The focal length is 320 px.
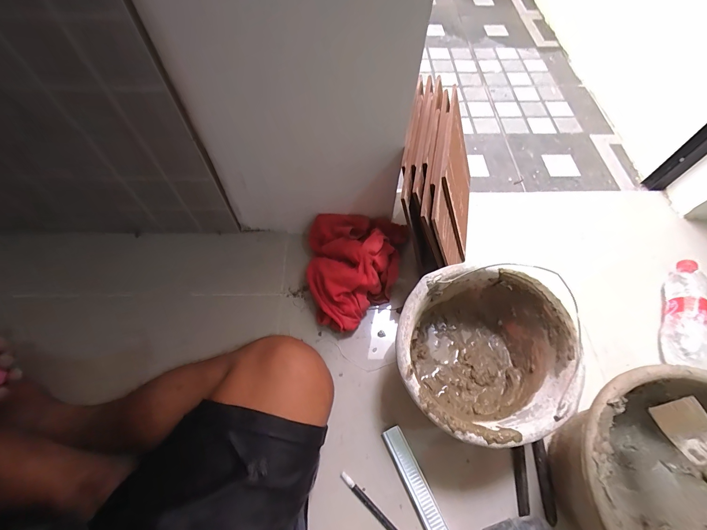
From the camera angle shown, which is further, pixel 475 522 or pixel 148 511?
pixel 475 522

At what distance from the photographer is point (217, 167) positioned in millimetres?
592

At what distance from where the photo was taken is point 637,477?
43.9 centimetres

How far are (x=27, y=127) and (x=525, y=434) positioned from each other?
0.832 m

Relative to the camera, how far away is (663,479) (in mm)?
434

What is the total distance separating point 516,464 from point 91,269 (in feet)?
2.903

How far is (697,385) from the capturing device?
0.405 meters

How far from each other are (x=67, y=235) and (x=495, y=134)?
1128mm

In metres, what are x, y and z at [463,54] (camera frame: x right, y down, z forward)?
(0.400, -0.765, 1.166)

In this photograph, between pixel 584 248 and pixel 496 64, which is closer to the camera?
pixel 584 248

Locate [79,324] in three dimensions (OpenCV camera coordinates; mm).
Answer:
(-533, 115, 625)

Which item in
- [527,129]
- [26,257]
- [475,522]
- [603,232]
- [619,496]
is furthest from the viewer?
[527,129]

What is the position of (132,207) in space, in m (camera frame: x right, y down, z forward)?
(-0.438, -0.115, 0.637)

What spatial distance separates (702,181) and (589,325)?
1.444ft

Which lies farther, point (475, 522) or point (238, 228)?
point (238, 228)

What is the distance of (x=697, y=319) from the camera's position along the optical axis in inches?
23.11

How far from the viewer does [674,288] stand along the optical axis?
2.134 ft

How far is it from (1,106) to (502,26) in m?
1.540

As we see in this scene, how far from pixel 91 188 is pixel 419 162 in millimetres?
596

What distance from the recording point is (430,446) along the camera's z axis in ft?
1.769

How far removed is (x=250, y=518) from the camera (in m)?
0.351

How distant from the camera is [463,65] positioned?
1.135 m

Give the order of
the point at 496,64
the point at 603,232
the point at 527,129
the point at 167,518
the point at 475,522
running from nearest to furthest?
the point at 167,518 < the point at 475,522 < the point at 603,232 < the point at 527,129 < the point at 496,64
